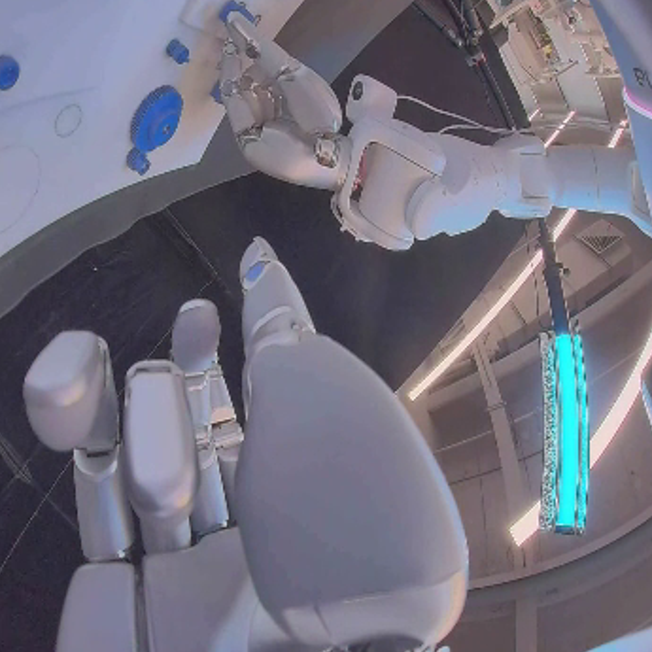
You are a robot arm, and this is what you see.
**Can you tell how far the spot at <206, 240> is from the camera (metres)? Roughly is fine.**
0.81

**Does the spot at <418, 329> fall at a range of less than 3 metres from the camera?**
Yes.

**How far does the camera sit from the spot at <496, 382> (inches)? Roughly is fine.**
94

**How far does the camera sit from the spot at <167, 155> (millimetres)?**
266

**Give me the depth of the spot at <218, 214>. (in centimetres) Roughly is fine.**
87

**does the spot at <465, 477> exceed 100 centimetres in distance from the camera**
Yes.

